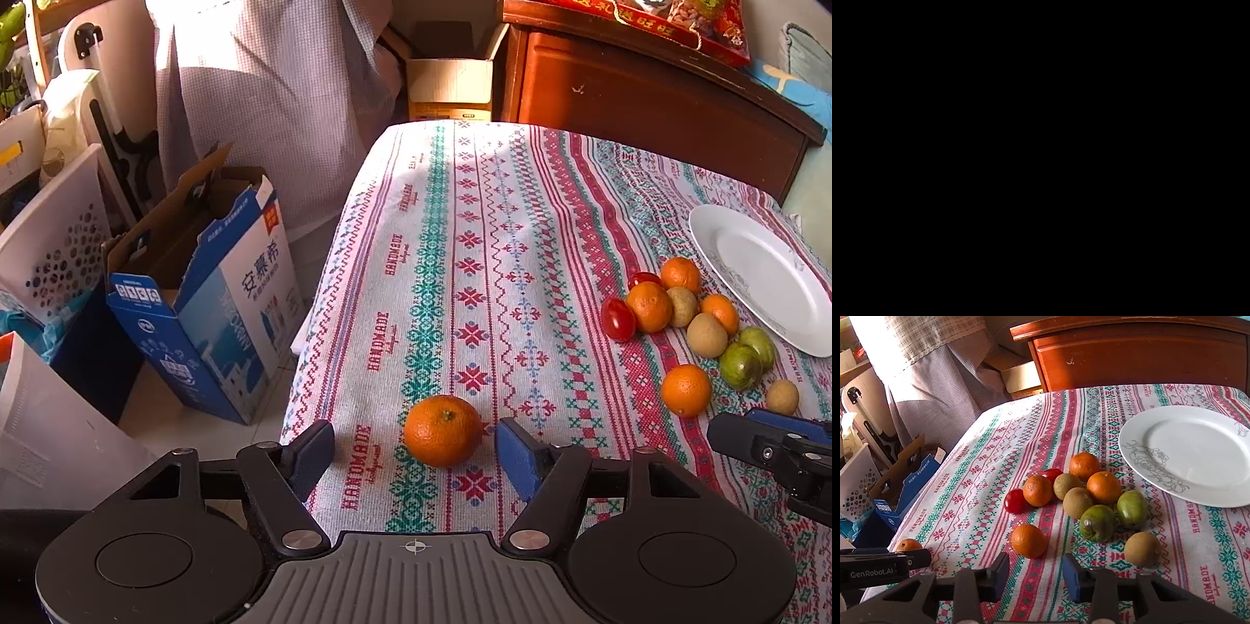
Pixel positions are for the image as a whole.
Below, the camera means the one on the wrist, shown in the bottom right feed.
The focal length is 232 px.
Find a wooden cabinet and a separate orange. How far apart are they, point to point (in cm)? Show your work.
Wooden cabinet: pixel (1140, 353), depth ≈ 31.5 cm
Separate orange: pixel (1028, 541), depth ≈ 17.8 cm
Offset across the image ≈ 35.1 cm
Depth offset = 31.5 - 17.8 = 13.7 cm
Total distance = √(offset across the image² + depth offset²) = √(35.1² + 13.7²) = 37.7 cm
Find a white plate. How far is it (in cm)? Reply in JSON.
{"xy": [1196, 456], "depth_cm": 20.9}
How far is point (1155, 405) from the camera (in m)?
0.312
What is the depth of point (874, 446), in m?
0.634
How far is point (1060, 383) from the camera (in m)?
0.412
